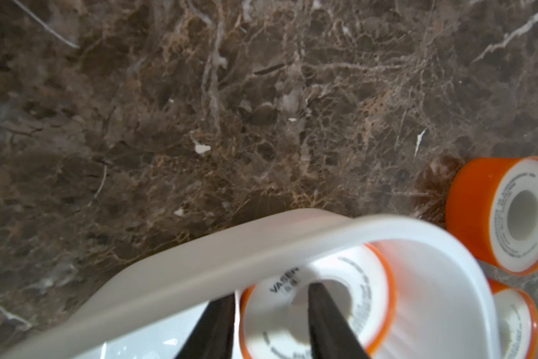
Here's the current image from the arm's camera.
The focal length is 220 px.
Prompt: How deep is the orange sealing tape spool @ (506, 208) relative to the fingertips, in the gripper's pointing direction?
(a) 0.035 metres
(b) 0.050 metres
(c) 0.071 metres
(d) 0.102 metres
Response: b

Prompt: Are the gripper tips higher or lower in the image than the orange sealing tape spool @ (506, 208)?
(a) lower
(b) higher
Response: a

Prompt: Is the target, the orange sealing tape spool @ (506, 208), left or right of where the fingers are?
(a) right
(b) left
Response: a

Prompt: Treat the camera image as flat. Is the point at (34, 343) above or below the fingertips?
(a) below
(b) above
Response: a

